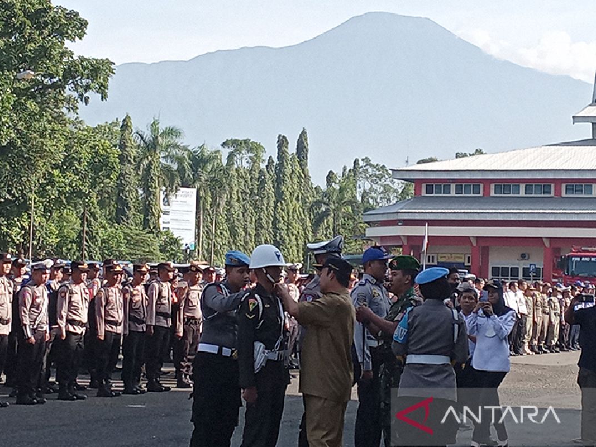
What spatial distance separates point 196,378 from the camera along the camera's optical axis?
955cm

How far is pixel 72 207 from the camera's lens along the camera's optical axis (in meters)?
44.3

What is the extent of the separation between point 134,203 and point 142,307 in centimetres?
5310

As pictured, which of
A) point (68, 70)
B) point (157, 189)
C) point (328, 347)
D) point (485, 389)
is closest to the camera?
point (328, 347)

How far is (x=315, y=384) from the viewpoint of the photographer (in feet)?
27.9

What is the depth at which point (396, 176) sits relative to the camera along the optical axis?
6843 centimetres

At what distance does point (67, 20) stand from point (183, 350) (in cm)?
2537

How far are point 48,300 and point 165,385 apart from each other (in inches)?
112

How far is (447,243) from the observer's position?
219ft

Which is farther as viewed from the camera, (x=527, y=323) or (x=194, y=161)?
(x=194, y=161)

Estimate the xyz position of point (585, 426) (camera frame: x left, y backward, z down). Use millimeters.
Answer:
(-3185, -11903, 2242)

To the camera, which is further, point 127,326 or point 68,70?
point 68,70

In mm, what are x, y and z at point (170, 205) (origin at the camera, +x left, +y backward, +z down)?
(8773, -73802, -1250)

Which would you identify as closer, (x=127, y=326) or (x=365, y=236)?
(x=127, y=326)

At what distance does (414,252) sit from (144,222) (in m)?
17.5

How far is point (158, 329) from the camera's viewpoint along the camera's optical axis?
58.1ft

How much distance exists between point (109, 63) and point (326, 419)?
117 feet

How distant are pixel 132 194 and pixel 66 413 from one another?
183 ft

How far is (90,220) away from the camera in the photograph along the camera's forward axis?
184 feet

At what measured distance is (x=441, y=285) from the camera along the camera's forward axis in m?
8.71

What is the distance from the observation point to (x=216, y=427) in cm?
942

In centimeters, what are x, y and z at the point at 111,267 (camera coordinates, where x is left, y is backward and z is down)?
(292, -1679, 70)

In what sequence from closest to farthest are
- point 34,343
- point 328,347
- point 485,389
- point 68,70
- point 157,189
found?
point 328,347 < point 485,389 < point 34,343 < point 68,70 < point 157,189
